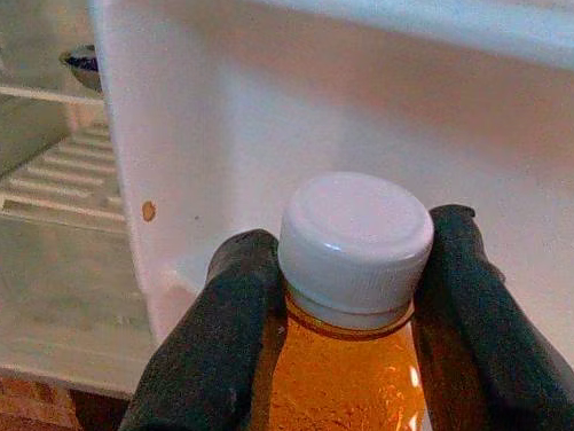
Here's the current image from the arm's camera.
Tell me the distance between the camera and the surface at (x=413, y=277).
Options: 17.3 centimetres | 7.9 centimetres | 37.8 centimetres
7.9 centimetres
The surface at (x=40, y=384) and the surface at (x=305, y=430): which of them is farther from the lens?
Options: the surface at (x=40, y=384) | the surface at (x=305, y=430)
the surface at (x=40, y=384)
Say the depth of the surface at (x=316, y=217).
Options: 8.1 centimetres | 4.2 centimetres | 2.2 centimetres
8.1 centimetres
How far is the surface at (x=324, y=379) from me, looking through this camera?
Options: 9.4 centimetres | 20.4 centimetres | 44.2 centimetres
9.4 centimetres
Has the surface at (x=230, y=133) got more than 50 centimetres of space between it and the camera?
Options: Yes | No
No
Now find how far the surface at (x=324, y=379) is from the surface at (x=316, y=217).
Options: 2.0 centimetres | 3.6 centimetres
3.6 centimetres
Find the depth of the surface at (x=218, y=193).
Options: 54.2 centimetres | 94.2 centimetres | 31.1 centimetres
31.1 centimetres
